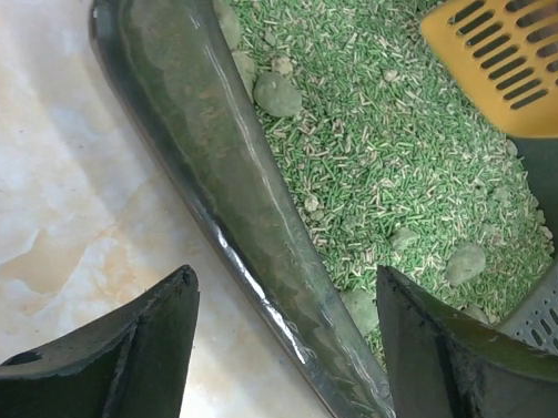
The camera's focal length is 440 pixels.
After mirroring the image left-to-right, which would appear higher, the yellow slotted scoop located at (535,39) or the green litter located at (386,154)?
the yellow slotted scoop
To widen the gap between the green litter located at (386,154) and the yellow slotted scoop located at (535,39) by moving only the yellow slotted scoop located at (535,39), should it be shoved right or left in the image?
right
In pixel coordinates where y counts downward from the top row, which of the green litter located at (386,154) or the yellow slotted scoop located at (535,39) has the larger y value?
the green litter
In a horizontally flipped copy of this photo, which side of the green litter located at (386,154) would the yellow slotted scoop located at (535,39) be on: left or right?
left
